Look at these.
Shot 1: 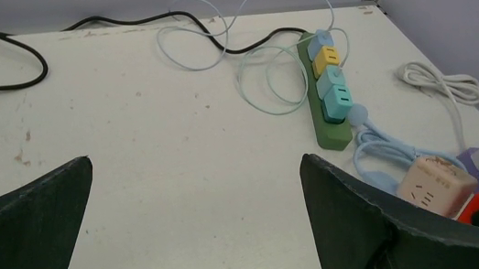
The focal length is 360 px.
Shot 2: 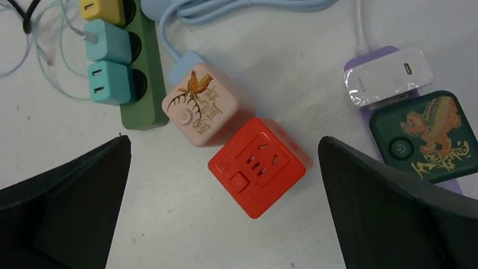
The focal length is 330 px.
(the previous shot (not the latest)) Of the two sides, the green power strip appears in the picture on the right.
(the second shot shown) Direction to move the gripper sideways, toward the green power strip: left.
